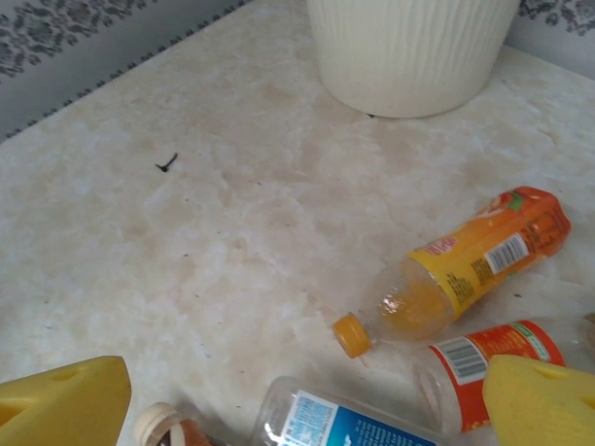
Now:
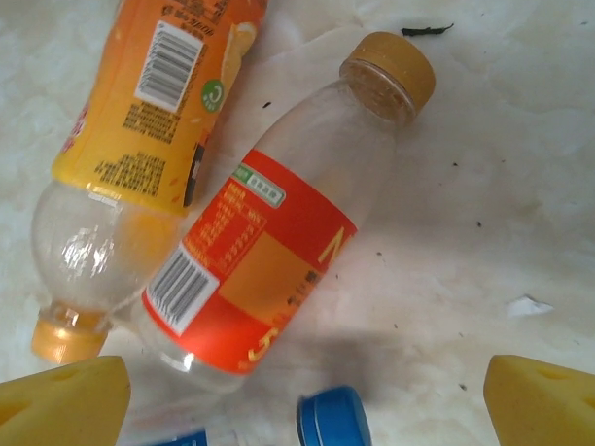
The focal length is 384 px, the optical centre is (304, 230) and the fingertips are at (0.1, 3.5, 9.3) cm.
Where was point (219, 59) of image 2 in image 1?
[526, 264]
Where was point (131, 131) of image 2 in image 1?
[472, 269]
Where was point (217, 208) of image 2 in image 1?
[501, 337]
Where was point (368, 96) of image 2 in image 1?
out of view
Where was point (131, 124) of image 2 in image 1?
[474, 266]
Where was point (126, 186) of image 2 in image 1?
[455, 292]
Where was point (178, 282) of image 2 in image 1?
[468, 358]
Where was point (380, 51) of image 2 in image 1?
out of view
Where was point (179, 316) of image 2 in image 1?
[462, 375]
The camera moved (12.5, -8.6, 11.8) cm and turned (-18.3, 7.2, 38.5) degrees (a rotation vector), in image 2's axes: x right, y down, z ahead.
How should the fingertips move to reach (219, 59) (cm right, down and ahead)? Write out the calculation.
In image 1: (526, 264)
Lens distortion: small
Without the rotation = (526, 264) rotated by (18.3, -7.2, -38.5) degrees = (416, 15)
Disparity in x = 416 - 219 = 197 px
Pixels from centre = 416 - 304 = 112 px
Depth = (focal length * move right - pixels from centre * move ahead) / disparity = (384 * 12.5 - 112 * 11.8) / 197 = (4800 - 1321.6) / 197 = 3478.4 / 197 = 17.7 cm
Right of the camera = (x - centre x) * depth / focal length = (219 - 304) * 17.7 / 384 = -3.9 cm
Down from the camera = (y - centre y) * depth / focal length = (59 - 230) * 17.7 / 384 = -7.9 cm
Offset = (right, down, depth) - fingertips = (-3.9, -7.9, 17.7) - (0.1, 3.5, 9.3) = (-4.0, -11.4, 8.4) cm
Between the fingers? no
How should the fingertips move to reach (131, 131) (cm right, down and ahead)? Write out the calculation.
In image 1: (472, 269)
Lens distortion: small
Without the rotation = (472, 269) rotated by (18.3, -7.2, -38.5) degrees = (376, 54)
Disparity in x = 376 - 131 = 245 px
Pixels from centre = 376 - 304 = 72 px
Depth = (focal length * move right - pixels from centre * move ahead) / disparity = (384 * 12.5 - 72 * 11.8) / 245 = (4800 - 849.6) / 245 = 3950.4 / 245 = 16.1 cm
Right of the camera = (x - centre x) * depth / focal length = (131 - 304) * 16.1 / 384 = -7.3 cm
Down from the camera = (y - centre y) * depth / focal length = (131 - 230) * 16.1 / 384 = -4.2 cm
Offset = (right, down, depth) - fingertips = (-7.3, -4.2, 16.1) - (0.1, 3.5, 9.3) = (-7.4, -7.7, 6.8) cm
Between the fingers? no
